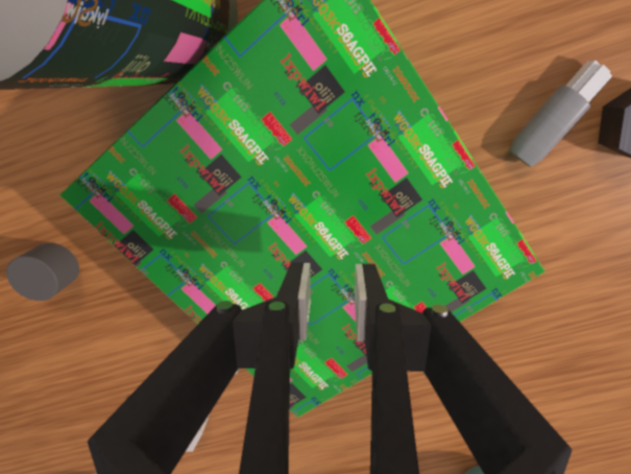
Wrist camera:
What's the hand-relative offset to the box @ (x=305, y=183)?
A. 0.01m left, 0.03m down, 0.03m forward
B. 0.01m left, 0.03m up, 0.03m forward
B

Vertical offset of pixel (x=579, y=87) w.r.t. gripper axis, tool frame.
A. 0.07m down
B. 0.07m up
B

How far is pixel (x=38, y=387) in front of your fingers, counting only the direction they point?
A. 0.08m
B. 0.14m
A

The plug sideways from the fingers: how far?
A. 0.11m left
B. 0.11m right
B

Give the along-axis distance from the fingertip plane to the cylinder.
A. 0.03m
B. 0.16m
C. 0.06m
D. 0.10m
C

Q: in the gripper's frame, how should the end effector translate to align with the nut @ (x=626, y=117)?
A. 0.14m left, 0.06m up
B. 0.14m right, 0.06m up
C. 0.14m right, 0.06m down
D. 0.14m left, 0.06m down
B

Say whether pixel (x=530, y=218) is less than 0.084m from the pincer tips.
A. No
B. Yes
A

